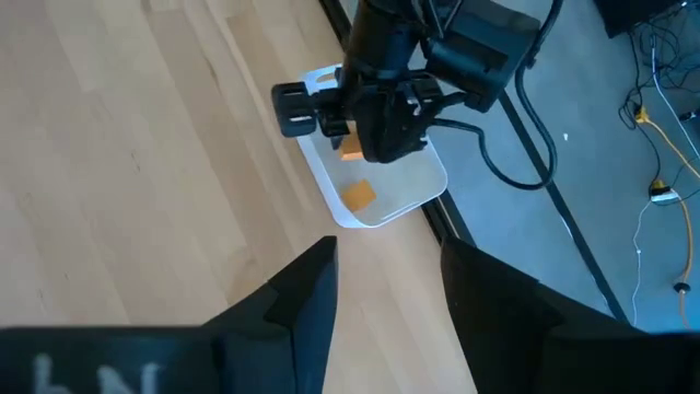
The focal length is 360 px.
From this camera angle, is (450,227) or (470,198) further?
(470,198)

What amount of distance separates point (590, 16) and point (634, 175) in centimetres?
106.0

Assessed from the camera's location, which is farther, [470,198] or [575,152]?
[575,152]

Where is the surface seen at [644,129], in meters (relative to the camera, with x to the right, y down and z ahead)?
(1.880, -0.426, 2.234)

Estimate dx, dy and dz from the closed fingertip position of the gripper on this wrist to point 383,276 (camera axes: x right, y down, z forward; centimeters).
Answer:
(3.6, 9.0, 37.6)

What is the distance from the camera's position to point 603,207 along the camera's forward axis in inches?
77.84

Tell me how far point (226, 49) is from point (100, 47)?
5.72 inches

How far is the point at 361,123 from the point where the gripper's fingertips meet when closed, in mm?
222

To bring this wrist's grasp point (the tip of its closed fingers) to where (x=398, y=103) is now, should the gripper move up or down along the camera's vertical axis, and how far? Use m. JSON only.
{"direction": "up", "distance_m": 0.097}

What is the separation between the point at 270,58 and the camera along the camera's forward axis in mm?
494

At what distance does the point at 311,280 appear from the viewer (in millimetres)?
80

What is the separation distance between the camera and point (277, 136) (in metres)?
0.473

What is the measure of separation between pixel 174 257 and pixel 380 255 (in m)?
0.257

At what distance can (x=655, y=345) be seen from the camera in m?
0.040

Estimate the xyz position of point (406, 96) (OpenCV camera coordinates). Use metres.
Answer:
(0.048, -0.084, 0.299)

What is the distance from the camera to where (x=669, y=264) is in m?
2.076

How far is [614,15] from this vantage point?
2168 millimetres

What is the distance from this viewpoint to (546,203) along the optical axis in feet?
5.995

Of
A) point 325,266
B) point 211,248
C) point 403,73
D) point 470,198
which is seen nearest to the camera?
point 325,266

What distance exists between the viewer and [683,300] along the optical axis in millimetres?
2048

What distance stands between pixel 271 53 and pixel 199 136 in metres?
0.159

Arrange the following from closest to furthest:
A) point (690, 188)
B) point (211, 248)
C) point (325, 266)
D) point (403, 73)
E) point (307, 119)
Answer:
point (325, 266), point (403, 73), point (307, 119), point (211, 248), point (690, 188)

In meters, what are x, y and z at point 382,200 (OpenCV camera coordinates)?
(0.045, 0.006, 0.489)

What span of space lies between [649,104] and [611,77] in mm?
305

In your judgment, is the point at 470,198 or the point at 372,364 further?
the point at 470,198

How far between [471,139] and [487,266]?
1760mm

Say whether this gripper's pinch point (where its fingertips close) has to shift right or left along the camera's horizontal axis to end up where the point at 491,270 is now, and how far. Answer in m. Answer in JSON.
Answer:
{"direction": "right", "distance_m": 0.022}
